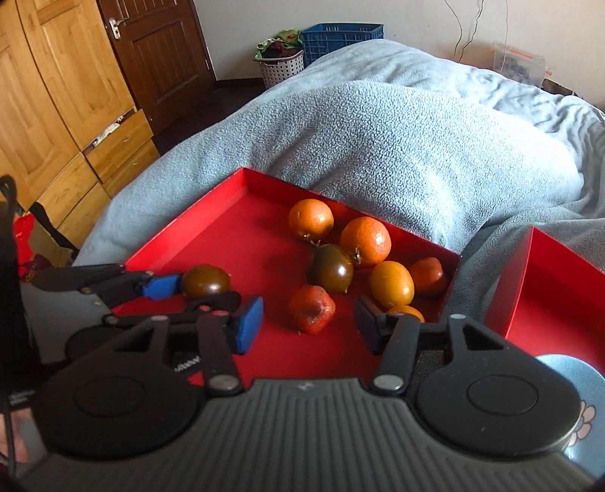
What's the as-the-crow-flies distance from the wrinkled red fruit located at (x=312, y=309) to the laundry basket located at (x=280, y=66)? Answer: 170.2 centimetres
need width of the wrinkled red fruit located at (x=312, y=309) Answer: 3.2 centimetres
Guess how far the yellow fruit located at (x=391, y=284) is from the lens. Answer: 19.8 centimetres
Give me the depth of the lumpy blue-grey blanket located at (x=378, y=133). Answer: 22.8 centimetres
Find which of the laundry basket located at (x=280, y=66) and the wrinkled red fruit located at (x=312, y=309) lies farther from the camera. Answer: the laundry basket
